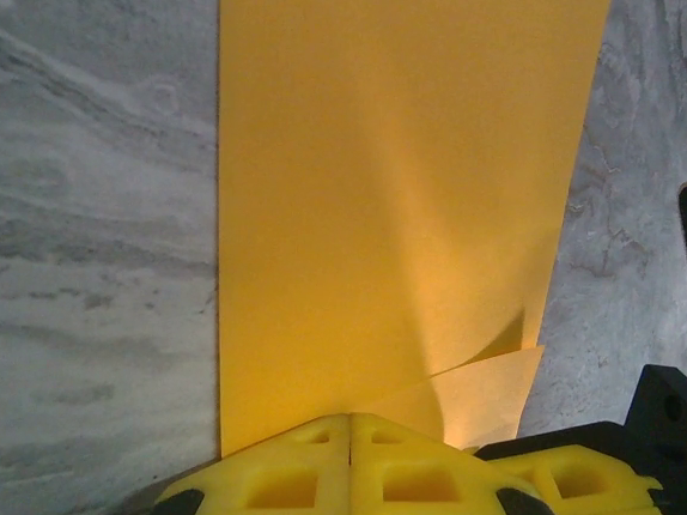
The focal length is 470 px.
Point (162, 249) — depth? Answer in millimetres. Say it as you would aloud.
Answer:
Sixty-one millimetres
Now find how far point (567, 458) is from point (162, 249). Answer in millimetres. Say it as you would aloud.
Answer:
One hundred one millimetres
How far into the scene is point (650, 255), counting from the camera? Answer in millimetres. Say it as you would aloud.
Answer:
Two hundred nine millimetres
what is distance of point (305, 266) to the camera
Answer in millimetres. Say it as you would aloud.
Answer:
Seventy-seven millimetres
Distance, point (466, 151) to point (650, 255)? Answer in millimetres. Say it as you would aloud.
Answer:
One hundred fifty-nine millimetres
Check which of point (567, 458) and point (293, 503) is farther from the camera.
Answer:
Point (567, 458)
